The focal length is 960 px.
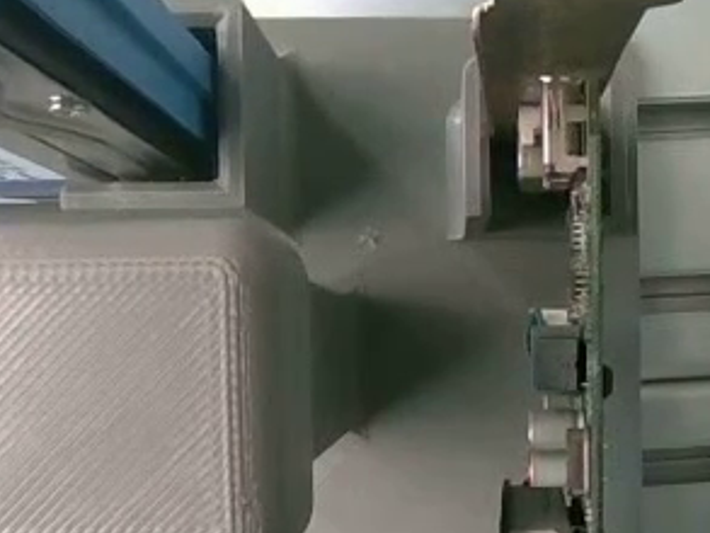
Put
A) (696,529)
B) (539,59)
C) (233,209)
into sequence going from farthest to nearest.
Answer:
(696,529) > (233,209) > (539,59)

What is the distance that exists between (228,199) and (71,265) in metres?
0.10

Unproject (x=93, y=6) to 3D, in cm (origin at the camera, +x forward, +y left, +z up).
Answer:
(13.0, 3.2, 3.2)

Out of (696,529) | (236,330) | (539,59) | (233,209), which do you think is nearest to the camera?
(236,330)

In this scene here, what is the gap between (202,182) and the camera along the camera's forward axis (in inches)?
7.17

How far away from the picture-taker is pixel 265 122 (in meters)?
0.19

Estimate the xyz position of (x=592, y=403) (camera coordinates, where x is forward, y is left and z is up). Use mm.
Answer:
(131, -34, -19)

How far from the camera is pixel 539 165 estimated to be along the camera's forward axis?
154 millimetres

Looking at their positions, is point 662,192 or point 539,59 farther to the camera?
point 662,192

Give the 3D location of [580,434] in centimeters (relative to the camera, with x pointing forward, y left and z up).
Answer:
(13.2, -3.2, -2.4)

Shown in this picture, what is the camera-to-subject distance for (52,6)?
0.12 meters

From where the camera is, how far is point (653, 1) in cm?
9.5

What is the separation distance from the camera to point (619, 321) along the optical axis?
209mm

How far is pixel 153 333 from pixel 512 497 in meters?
0.09

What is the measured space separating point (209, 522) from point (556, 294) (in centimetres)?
14.7

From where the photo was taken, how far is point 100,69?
13.6 centimetres

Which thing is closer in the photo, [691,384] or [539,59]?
[539,59]

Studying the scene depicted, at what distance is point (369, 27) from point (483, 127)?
57mm

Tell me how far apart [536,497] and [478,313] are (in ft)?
0.24

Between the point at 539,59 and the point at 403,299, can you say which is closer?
the point at 539,59

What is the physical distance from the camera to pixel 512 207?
195 mm

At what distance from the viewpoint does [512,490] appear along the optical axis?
14.9 centimetres

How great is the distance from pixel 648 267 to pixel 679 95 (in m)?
0.04
